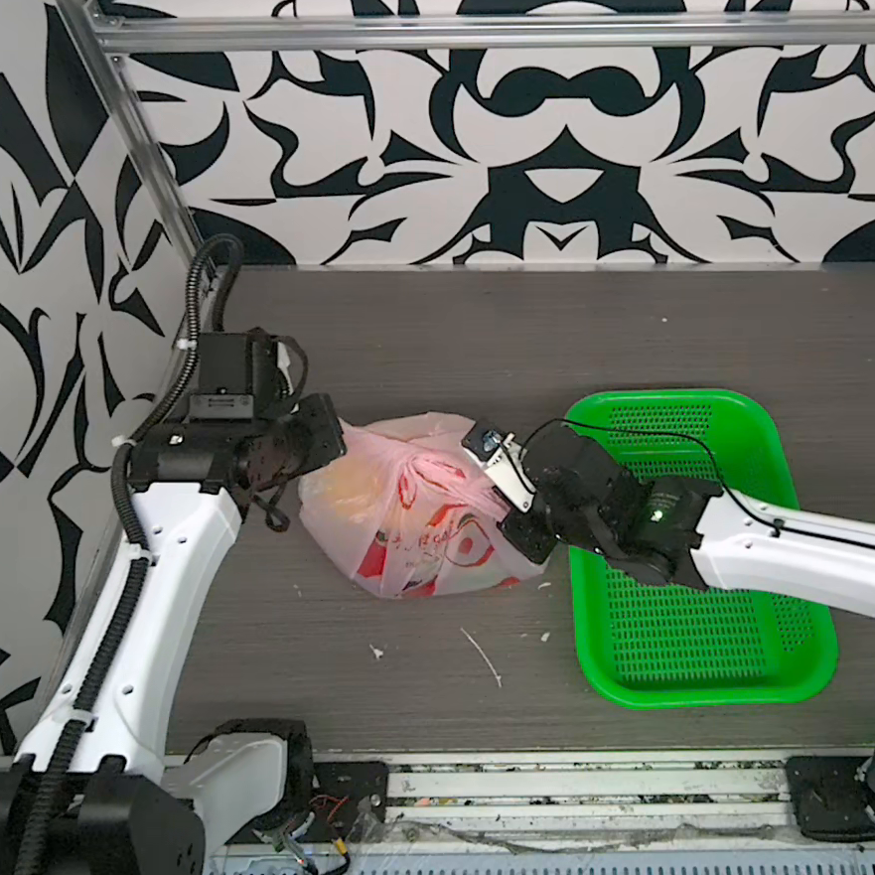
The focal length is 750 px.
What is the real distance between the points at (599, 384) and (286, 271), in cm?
57.3
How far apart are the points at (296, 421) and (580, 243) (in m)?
0.680
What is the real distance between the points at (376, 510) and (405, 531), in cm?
3.8
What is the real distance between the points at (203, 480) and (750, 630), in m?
0.637
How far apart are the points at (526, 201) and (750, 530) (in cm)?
75.7
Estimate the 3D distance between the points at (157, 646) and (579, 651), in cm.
44.2
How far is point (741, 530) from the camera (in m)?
0.551
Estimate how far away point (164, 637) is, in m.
0.446
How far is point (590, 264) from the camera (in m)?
1.293
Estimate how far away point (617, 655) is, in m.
0.848
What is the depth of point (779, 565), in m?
0.534
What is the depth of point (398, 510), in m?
0.799
